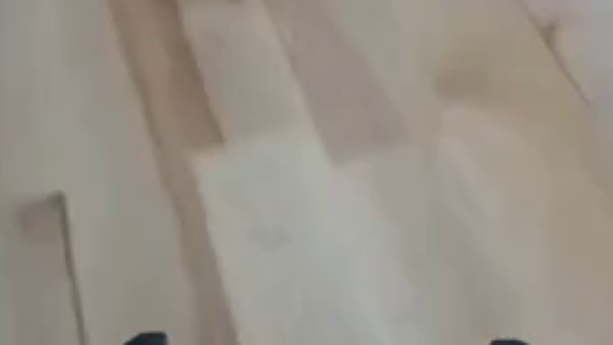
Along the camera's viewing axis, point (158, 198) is 249 mm out.
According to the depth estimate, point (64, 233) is 242 mm from the camera.
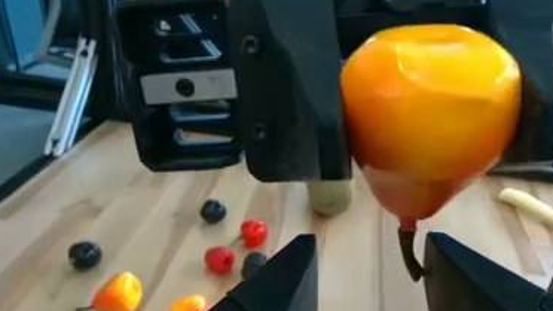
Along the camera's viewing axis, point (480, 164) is 70 mm out.
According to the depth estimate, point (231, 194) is 541 mm from the camera.
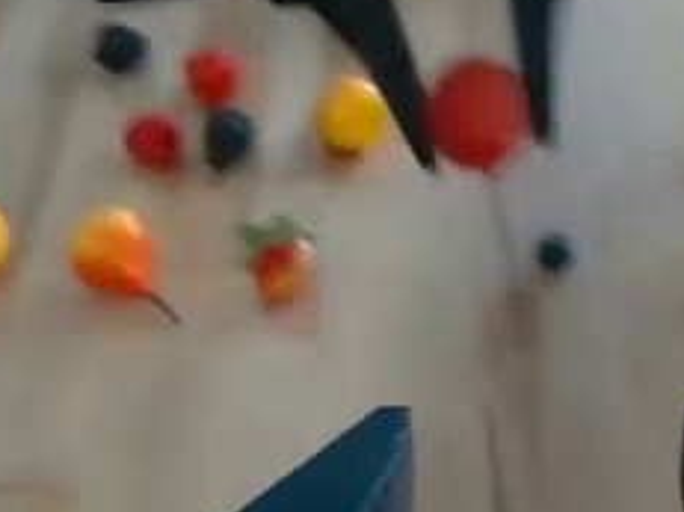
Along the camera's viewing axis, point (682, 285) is 353 mm out.
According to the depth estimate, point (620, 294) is 353 mm from the camera.
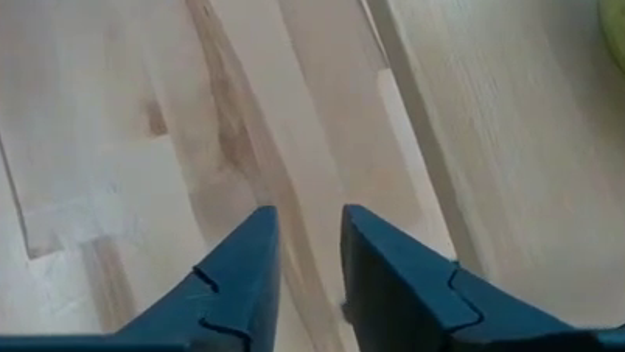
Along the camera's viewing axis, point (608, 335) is 41 mm out.
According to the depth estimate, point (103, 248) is 260 mm from the camera.
